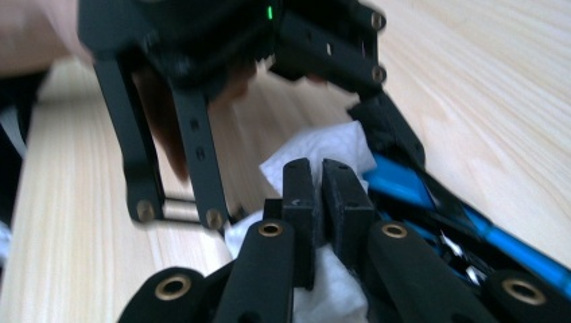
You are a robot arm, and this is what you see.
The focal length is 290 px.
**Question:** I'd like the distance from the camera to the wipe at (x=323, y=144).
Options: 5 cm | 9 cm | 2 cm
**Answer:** 9 cm

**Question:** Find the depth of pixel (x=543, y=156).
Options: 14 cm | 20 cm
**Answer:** 14 cm

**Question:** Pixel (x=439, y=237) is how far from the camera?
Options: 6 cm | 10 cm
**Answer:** 10 cm

